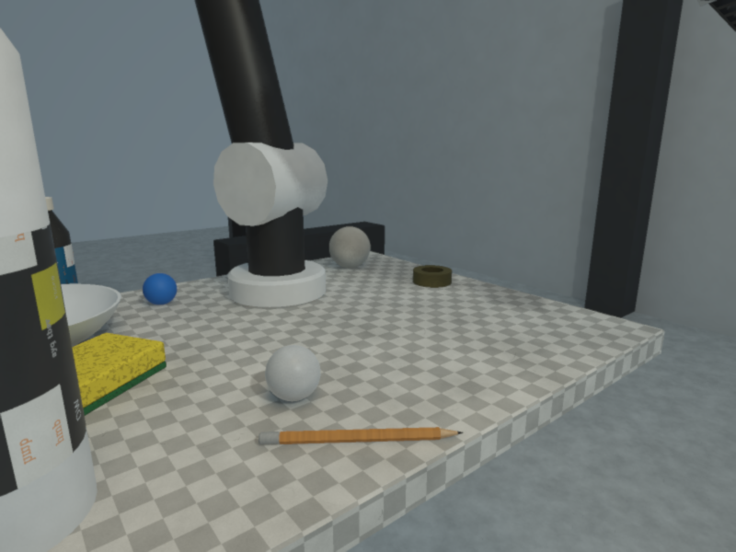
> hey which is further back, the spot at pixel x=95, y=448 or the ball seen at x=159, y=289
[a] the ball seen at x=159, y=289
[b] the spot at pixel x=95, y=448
[a]
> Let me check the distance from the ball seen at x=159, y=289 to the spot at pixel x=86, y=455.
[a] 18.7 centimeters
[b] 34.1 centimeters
[b]
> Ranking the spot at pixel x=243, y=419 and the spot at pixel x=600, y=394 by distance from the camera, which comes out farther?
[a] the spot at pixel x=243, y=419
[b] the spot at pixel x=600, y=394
[b]
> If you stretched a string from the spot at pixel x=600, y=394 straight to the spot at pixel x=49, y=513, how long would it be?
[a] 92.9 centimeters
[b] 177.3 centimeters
[b]
